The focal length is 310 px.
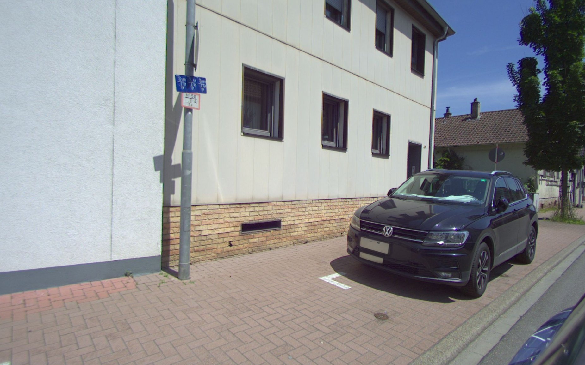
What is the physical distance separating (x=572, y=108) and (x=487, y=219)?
12196mm

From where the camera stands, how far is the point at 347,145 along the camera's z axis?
731cm

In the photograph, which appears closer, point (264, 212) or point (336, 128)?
point (264, 212)

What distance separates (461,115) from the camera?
24338 mm

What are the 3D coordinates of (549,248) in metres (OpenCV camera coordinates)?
(5.83, 1.44, 7.21)

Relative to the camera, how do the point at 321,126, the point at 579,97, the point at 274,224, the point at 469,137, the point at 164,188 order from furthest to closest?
the point at 469,137 → the point at 579,97 → the point at 321,126 → the point at 274,224 → the point at 164,188

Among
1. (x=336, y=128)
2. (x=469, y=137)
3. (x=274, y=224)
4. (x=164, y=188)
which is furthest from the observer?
(x=469, y=137)

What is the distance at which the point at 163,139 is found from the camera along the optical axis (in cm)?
429

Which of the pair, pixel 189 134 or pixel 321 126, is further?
pixel 321 126

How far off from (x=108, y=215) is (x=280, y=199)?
285cm

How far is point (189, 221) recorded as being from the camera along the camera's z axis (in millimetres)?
4604

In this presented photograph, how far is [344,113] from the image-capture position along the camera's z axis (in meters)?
7.37

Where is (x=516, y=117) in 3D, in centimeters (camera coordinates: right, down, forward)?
(1451, -404, 2046)

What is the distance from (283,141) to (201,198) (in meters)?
1.95

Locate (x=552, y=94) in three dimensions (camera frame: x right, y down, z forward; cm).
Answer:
(1038, -336, 1262)

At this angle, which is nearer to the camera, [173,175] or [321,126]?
[173,175]

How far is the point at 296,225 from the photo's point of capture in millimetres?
6209

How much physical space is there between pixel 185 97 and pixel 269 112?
2212mm

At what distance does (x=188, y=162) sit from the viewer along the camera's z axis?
4.57 meters

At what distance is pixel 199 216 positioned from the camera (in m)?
4.69

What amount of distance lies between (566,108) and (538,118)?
3.06 feet

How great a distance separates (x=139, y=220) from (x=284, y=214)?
263cm

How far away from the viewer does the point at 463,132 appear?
21.4m
